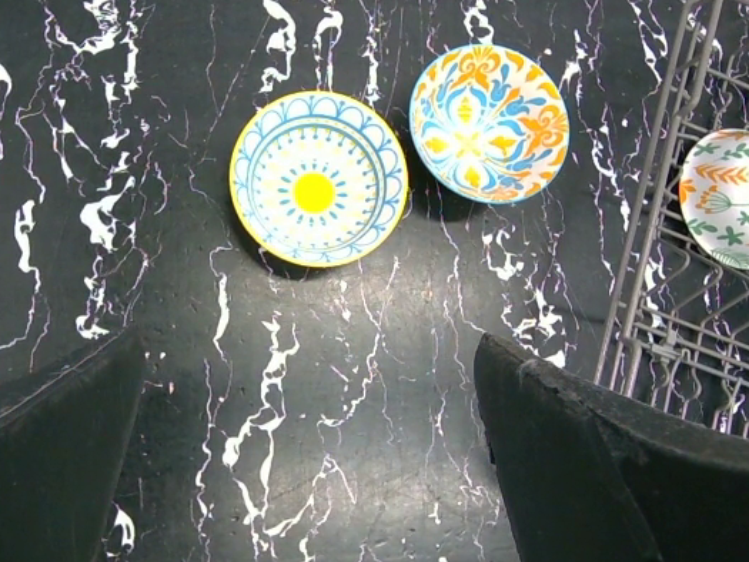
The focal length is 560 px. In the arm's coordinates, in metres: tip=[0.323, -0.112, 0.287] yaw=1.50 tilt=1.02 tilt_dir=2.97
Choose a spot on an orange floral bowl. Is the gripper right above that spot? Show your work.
Orange floral bowl: at (731, 171)
Spot straight below the gripper: (255, 344)
Offset right in the picture ≈ 0.362 m
Offset up in the picture ≈ 0.135 m
Picture right, in the arm's axes = (cos(yaw), sin(yaw)) = (cos(1.50), sin(1.50)) = (0.071, 0.997)
Picture up, in the arm's axes = (-sin(yaw), cos(yaw)) = (-0.997, 0.071)
Move = offset right × picture right + offset up × picture up = 0.362 × (0.071, 0.997) + 0.135 × (-0.997, 0.071) = (-0.109, 0.370) m
Goal = tip + move = (0.323, -0.112) + (-0.109, 0.370) = (0.214, 0.258) m
Length of the move = √((-0.109)² + 0.370²) = 0.386 m
Lined up (within 0.02 m)? 0.386 ≥ 0.02, so no
